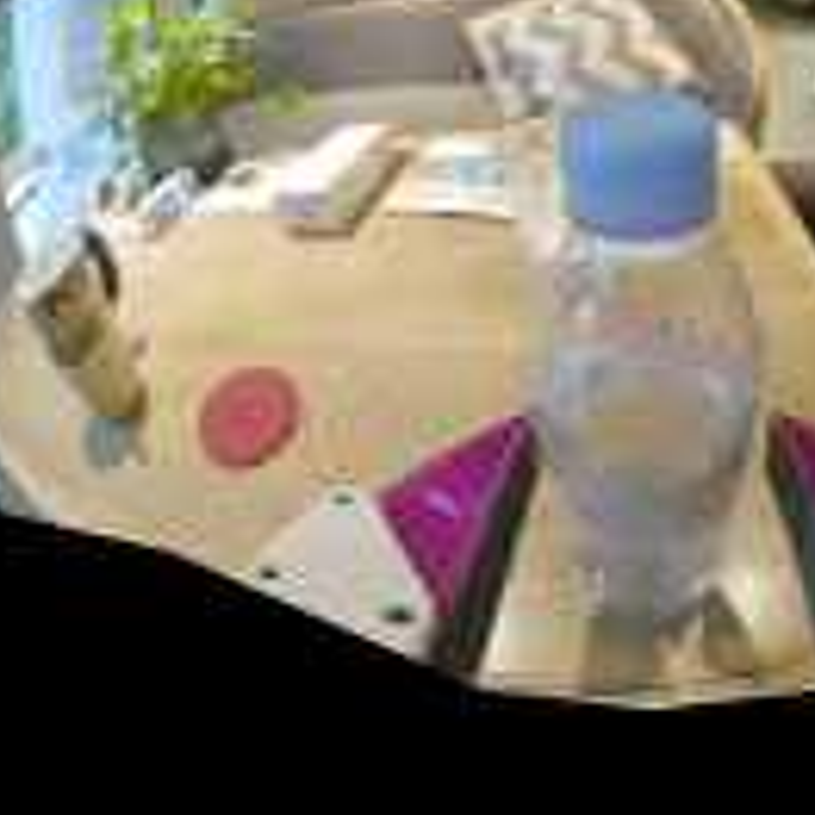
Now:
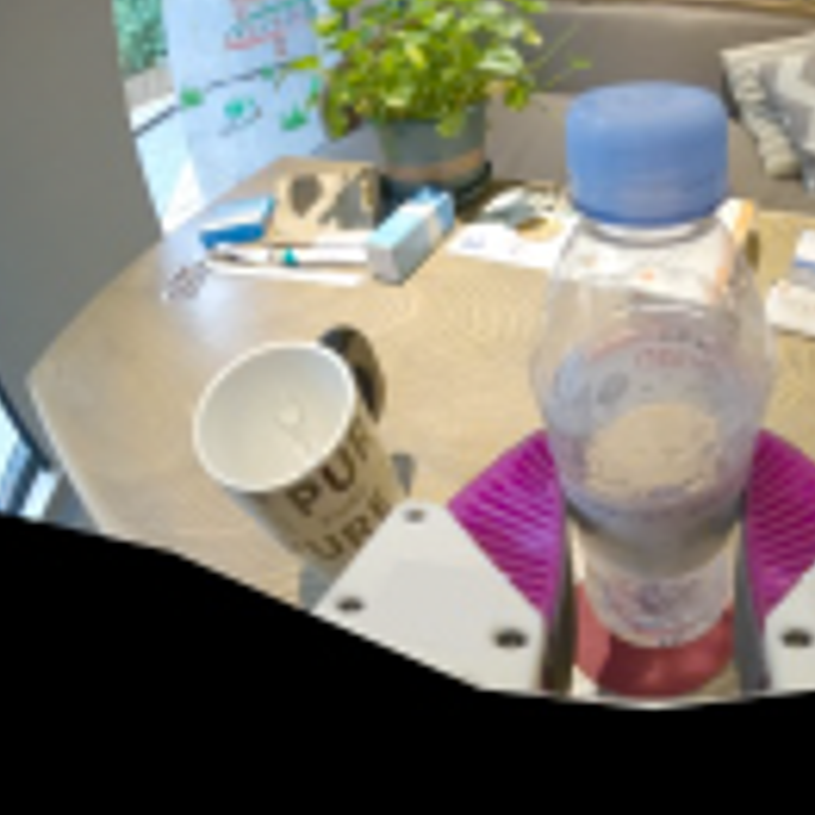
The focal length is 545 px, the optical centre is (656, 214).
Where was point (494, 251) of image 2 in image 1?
[221, 203]
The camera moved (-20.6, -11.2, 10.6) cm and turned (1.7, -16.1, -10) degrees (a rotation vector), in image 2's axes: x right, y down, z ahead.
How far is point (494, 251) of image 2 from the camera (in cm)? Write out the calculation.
Match in image 1: (221, 203)
Lens distortion: too large to triangulate
Estimated depth ≈ 52.5 cm
